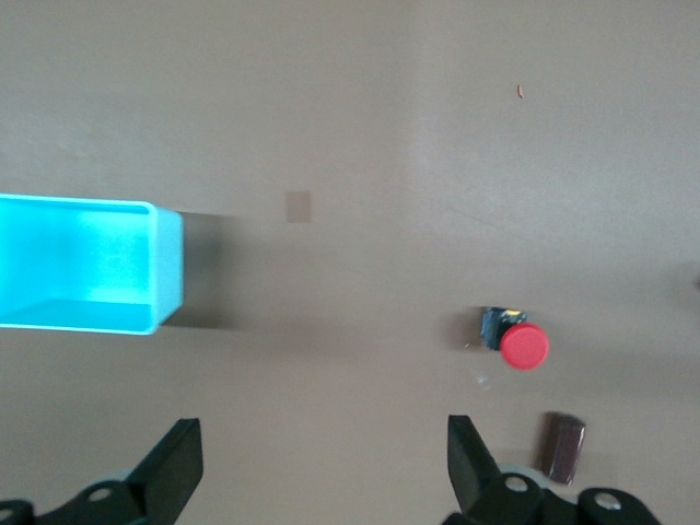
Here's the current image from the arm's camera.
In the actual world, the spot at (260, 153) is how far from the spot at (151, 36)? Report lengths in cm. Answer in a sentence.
The distance is about 14.2 centimeters.

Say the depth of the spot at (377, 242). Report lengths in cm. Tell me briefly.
40.2 centimeters from the camera.

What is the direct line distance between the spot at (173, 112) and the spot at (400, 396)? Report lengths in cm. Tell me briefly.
Just about 34.7 centimeters.

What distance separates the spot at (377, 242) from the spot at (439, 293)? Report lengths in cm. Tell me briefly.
Roughly 7.7 centimeters in a straight line.

